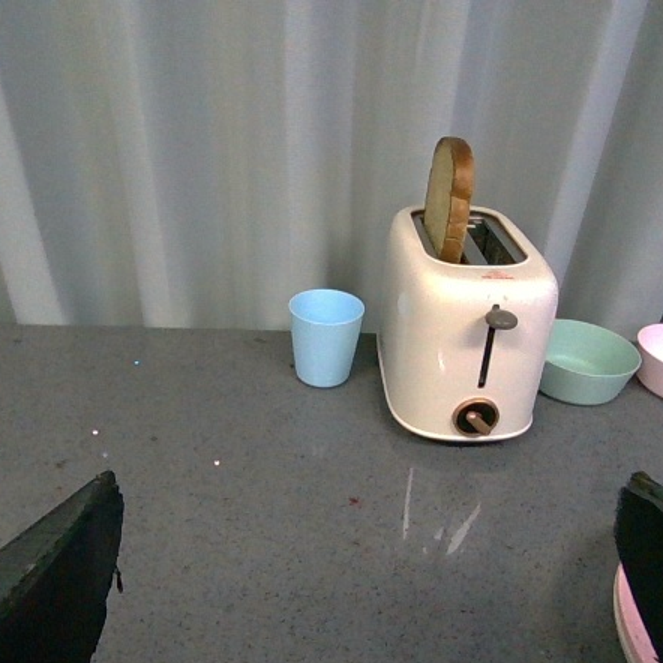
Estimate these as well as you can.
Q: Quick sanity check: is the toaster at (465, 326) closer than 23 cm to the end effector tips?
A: No
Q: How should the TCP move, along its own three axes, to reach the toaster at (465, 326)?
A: Right by 11.5 cm / down by 14.2 cm / forward by 35.6 cm
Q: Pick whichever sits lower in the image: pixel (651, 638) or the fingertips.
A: Pixel (651, 638)
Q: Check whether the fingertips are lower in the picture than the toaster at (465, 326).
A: Yes
